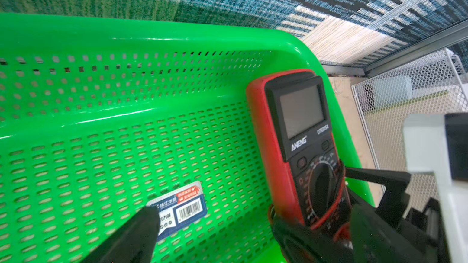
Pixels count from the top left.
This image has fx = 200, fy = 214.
<question>To move the bright green basket at 113,111 away from the middle of the image, do I slide it left or right?</question>
<answer>Left.</answer>
<question>Stitching this image onto the right end of a panorama, would the bright green basket at 113,111 sit nearer the stitch line than the far edge?</question>
<answer>Yes.</answer>
